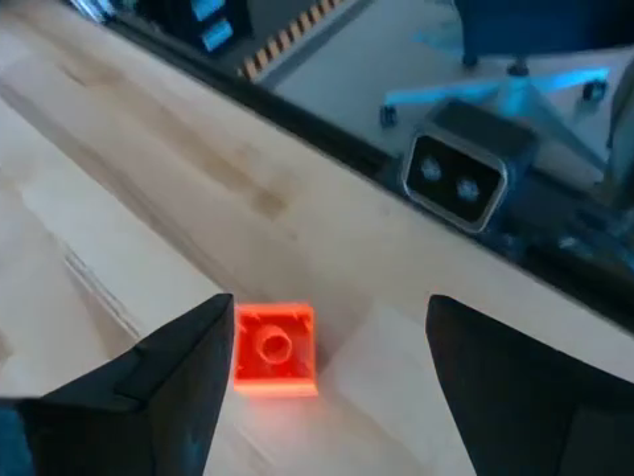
The surface at 7,56 and the surface at 177,310: which is further from the camera?
=> the surface at 7,56
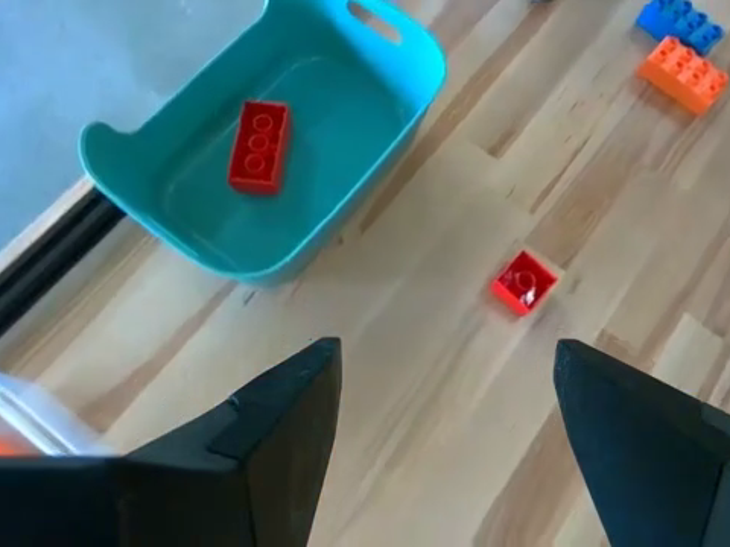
The surface at 295,110 and the surface at 40,392: which is further from the camera?
=> the surface at 295,110
